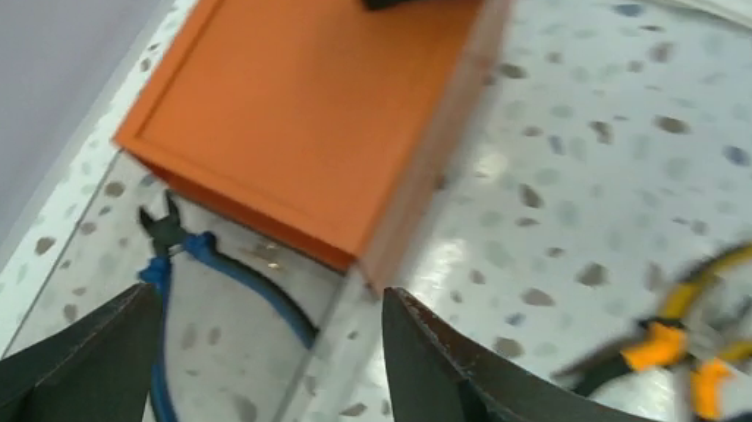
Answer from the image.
Operator: With a barrier placed midway between the orange-and-black pliers near (704, 343) and the blue-handled pliers near (166, 230), which side of it in the image, right or left, would the arm reach to grab the orange-and-black pliers near (704, 343)?
Robot: right
Operator: If the orange-and-black pliers near (704, 343) slides left in the image, does the sideways gap between it and the blue-handled pliers near (166, 230) get smaller?
Robot: yes
